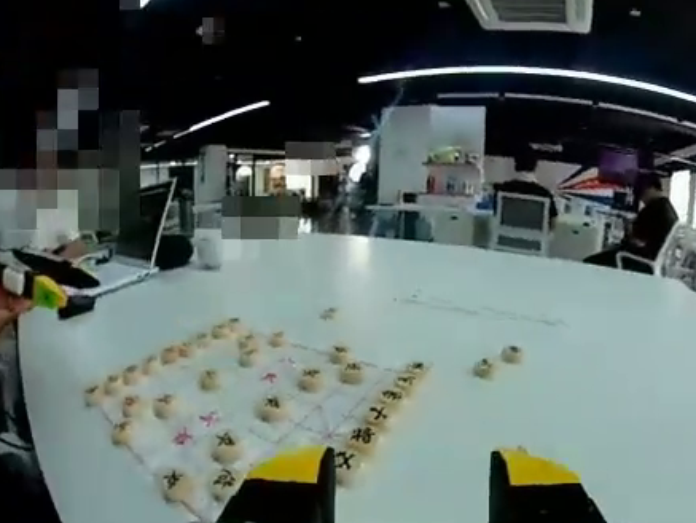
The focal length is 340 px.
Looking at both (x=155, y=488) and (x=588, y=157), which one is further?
(x=588, y=157)

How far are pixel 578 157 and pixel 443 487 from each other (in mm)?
6066

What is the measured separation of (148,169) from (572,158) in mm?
7438

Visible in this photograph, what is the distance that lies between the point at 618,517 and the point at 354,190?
5375 millimetres

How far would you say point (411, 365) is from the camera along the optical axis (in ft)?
1.086

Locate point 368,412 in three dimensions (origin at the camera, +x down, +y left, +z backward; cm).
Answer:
(12.4, -1.4, -25.9)

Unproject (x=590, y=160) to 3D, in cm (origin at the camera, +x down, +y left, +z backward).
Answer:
(-184.7, -394.1, -441.5)

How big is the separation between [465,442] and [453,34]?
364.6cm

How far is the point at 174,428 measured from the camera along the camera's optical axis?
0.808 ft

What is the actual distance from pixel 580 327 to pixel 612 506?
1.141 feet

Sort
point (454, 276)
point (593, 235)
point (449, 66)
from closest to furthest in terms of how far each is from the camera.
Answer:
point (454, 276) → point (593, 235) → point (449, 66)

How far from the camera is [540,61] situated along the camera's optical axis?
290.5 cm

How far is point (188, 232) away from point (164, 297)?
99.5 cm

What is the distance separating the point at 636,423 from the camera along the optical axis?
0.195m

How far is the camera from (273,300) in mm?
586

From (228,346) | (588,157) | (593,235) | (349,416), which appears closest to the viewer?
(349,416)

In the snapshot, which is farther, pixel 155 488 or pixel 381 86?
pixel 381 86

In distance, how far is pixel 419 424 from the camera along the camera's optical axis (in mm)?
252

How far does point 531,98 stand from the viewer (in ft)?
13.470

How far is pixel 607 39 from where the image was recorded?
1990 millimetres

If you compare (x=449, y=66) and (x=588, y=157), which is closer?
(x=449, y=66)

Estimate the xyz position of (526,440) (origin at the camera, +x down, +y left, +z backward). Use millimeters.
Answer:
(144, -138, -214)

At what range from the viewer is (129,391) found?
29.5 cm
